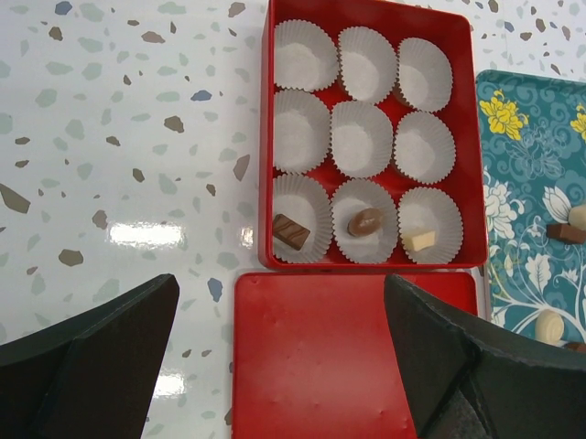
On which side of the gripper does the red lid located at (316, 370) appear in the picture, right or left?
right

If the red lid located at (316, 370) stays put, which way does the teal flowered tray located at (532, 114) go to reach it, right or left?
left

As seen in the frame, should the red lid located at (316, 370) be carried up or down to reach the teal flowered tray located at (532, 114)?
up

